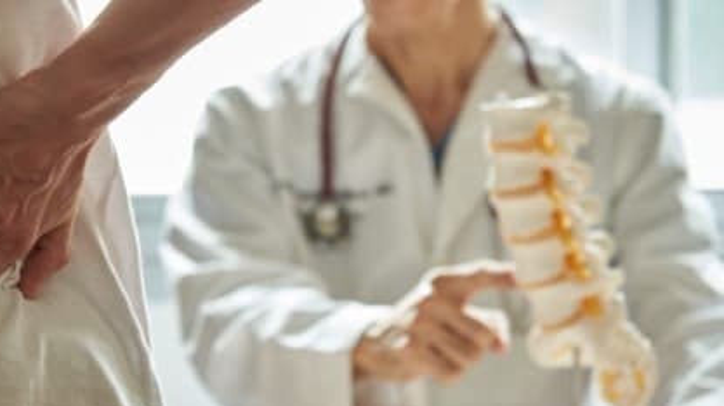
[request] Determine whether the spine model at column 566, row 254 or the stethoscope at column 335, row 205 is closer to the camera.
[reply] the spine model
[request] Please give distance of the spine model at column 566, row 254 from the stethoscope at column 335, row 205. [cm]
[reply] 54.6 centimetres
